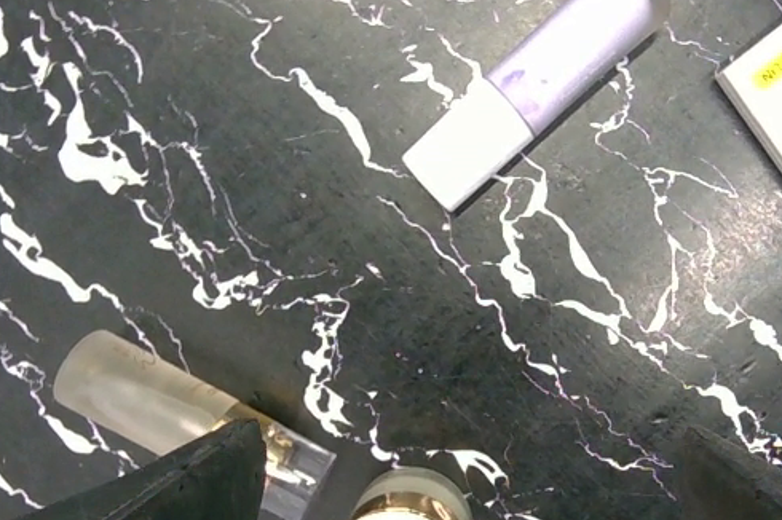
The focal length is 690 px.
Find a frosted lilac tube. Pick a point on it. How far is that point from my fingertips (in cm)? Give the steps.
Where the fingertips would meet: pixel (466, 435), depth ≈ 14.9 cm
Frosted lilac tube: pixel (615, 11), depth ≈ 25.5 cm
Forward = object depth − fingertip depth = 25.5 − 14.9 = 10.6 cm
Right of the fingertips ≈ 5.4 cm
Down from the fingertips ≈ -14.5 cm
Distance = √(forward² + right² + down²) = √(10.6² + 5.4² + (-14.5)²) = 18.8 cm
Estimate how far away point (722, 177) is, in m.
0.292
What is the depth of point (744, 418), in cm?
31.1
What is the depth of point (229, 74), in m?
0.292
